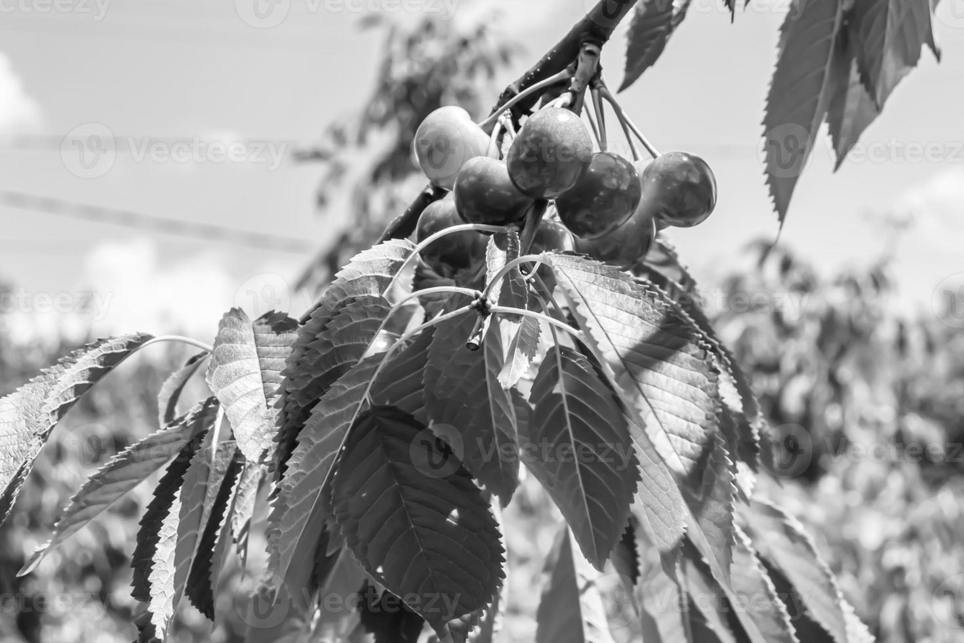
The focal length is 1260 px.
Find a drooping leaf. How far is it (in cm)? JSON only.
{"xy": [315, 474], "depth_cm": 29.4}
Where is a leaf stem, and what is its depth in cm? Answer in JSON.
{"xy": [434, 239], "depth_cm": 33.1}
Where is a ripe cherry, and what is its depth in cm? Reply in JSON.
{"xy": [549, 153], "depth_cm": 31.2}
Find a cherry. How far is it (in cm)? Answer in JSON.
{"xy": [625, 237], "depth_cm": 35.6}
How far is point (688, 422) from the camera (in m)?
0.277
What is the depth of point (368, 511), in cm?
30.4
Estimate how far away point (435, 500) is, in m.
0.309
